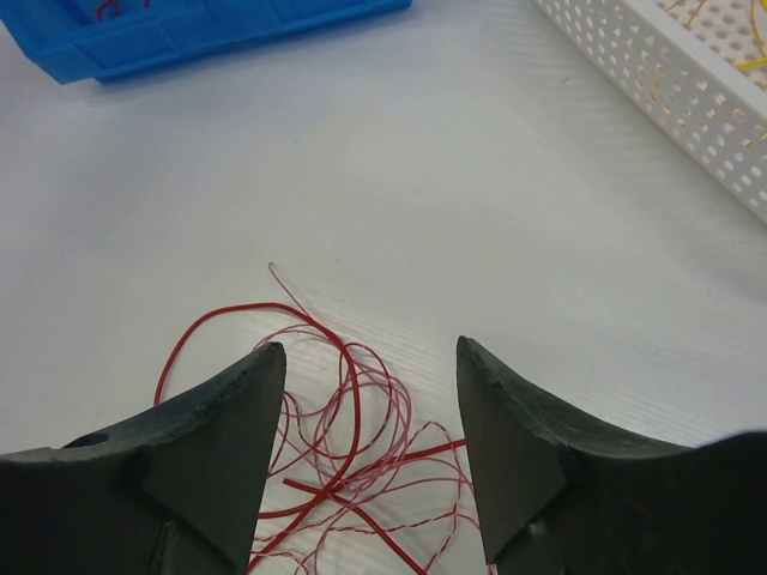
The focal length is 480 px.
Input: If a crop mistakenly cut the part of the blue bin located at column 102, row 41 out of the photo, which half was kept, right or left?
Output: Right.
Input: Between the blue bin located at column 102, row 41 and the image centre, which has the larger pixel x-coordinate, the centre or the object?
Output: The centre.
